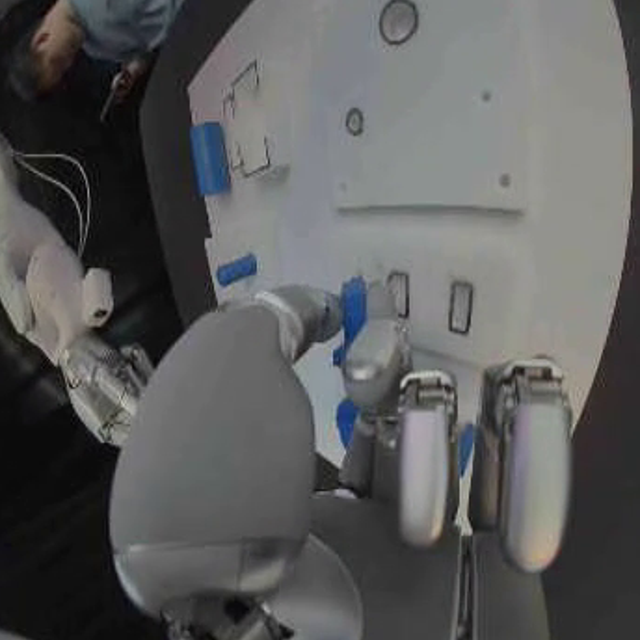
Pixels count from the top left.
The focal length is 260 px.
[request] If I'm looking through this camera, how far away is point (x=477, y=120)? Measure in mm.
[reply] It's about 90mm away.
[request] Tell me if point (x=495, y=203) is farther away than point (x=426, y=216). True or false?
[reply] false
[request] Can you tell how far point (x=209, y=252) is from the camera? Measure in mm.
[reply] Estimated at 307mm.
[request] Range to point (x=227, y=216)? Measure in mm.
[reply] It's roughly 260mm from the lens.
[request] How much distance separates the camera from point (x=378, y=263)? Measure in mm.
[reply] Close to 153mm.
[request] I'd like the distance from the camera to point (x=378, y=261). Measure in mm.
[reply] Maybe 153mm.
